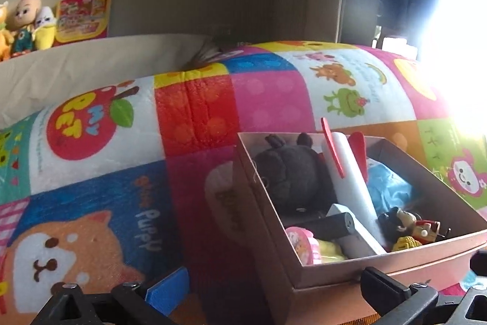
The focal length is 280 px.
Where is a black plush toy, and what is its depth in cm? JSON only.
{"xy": [293, 173], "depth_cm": 25.2}
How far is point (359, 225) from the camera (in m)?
0.201
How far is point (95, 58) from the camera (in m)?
0.697
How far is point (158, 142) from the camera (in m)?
0.313
